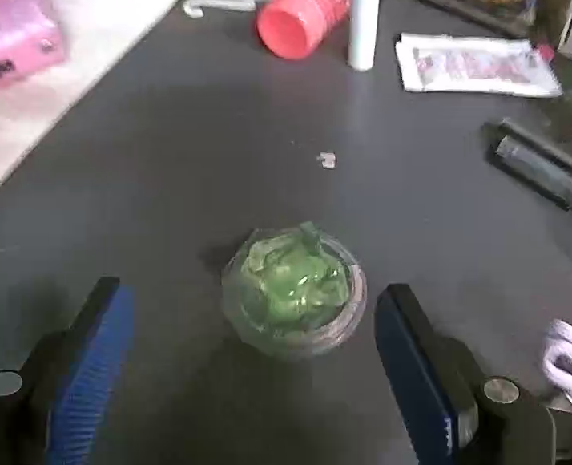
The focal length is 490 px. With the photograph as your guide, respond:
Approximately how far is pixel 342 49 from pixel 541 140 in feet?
0.370

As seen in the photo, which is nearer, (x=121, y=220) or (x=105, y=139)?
(x=121, y=220)

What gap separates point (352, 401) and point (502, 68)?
182 millimetres

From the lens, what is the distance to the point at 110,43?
0.253 m

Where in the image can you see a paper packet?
[476, 64]

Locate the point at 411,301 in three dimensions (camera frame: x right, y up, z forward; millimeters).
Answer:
(27, -16, 105)

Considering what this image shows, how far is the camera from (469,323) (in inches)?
6.20

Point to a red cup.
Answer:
(308,4)

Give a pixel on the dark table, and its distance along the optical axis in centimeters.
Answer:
[248,116], 21.6 centimeters

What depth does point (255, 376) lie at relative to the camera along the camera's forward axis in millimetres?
150

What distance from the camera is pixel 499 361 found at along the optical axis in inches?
5.87

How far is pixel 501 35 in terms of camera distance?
0.822ft

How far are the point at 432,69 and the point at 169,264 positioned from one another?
6.16 inches

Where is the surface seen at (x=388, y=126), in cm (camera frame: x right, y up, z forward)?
(4.5, 4.6, 21.0)

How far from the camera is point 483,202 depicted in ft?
0.608

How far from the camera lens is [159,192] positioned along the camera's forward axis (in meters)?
0.193

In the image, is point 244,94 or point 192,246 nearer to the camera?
point 192,246

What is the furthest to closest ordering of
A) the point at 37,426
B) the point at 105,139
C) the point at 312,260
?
1. the point at 105,139
2. the point at 312,260
3. the point at 37,426

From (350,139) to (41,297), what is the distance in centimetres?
14.0

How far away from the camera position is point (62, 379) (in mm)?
77
